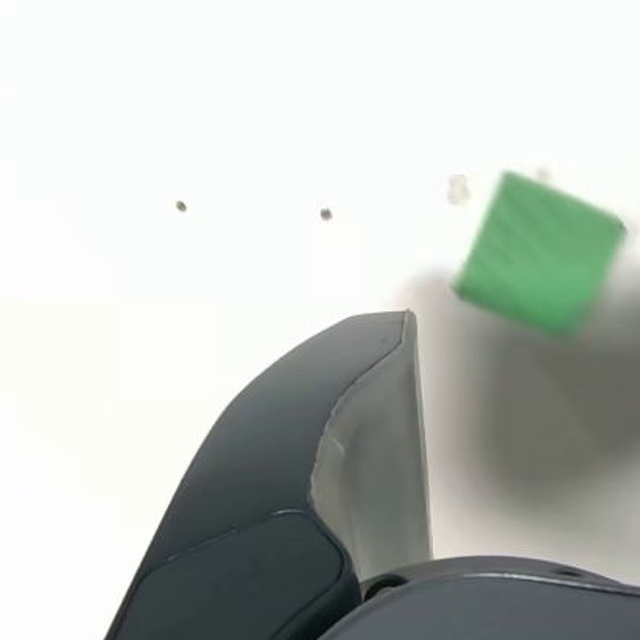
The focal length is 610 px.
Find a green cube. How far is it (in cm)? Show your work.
Pixel: (539, 254)
Edge pixels: (513, 320), (568, 195)
Apparent span = √((568 - 513)² + (320 - 195)²) = 137 px
Physical span ≈ 4.1 cm
Depth = focal length · physical span / apparent span = 610 · 4.1 / 137 = 18.3 cm
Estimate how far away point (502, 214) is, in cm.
18.2
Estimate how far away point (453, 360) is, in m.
0.241
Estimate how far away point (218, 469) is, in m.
0.083
